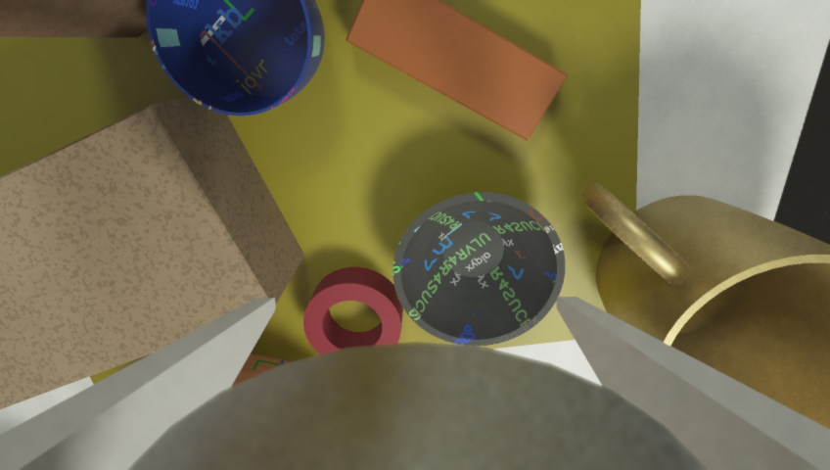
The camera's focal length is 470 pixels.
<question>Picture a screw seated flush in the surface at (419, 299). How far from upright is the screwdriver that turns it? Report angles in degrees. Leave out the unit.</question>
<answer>58</answer>
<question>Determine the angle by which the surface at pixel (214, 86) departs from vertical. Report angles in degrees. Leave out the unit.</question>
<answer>5</answer>
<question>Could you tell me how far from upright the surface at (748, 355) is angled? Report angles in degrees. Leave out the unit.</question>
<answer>5</answer>
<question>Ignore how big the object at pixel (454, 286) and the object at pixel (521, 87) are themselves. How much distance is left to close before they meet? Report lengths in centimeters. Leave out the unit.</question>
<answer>2.8</answer>
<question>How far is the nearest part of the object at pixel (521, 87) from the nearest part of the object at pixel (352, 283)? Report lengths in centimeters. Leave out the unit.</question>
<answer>10.0</answer>
